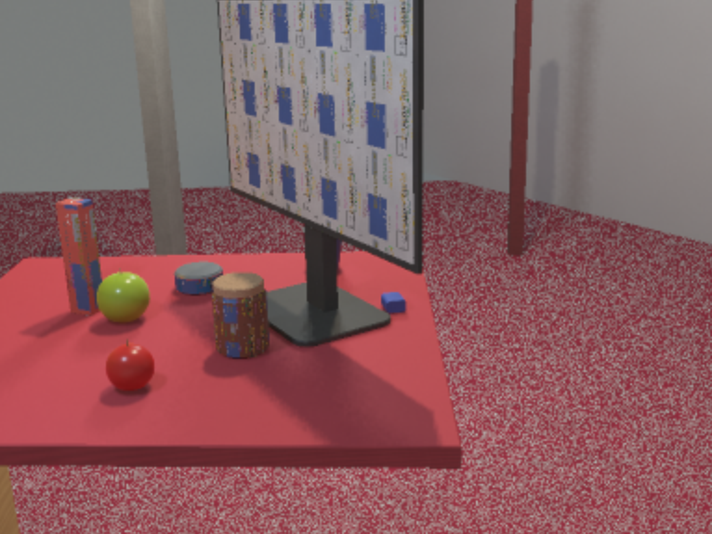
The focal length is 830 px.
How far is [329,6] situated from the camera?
110.0 cm

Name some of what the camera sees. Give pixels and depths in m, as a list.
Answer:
- can (197, 278): 1.400 m
- jar (240, 315): 1.146 m
- box (80, 253): 1.299 m
- monitor (328, 136): 1.171 m

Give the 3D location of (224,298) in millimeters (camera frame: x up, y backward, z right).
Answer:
(-44, -1147, -183)

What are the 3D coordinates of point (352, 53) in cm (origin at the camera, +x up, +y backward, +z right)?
(27.8, -107.9, -0.5)

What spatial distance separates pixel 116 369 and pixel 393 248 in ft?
1.28

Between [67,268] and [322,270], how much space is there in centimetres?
41.8

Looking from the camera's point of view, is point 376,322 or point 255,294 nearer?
point 255,294

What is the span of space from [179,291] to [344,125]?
18.58 inches

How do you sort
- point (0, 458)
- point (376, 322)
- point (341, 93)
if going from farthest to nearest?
point (376, 322) → point (341, 93) → point (0, 458)

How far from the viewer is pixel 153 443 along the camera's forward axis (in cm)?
96.2

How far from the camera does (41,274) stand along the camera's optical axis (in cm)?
153.3

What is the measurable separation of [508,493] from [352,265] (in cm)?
111.6

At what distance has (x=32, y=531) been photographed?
7.215ft

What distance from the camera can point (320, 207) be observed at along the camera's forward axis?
1230 millimetres

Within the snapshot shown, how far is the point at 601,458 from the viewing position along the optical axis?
2.53 metres

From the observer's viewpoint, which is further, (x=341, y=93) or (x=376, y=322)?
(x=376, y=322)

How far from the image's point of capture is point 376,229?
1116 millimetres

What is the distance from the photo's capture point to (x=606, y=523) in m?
2.24
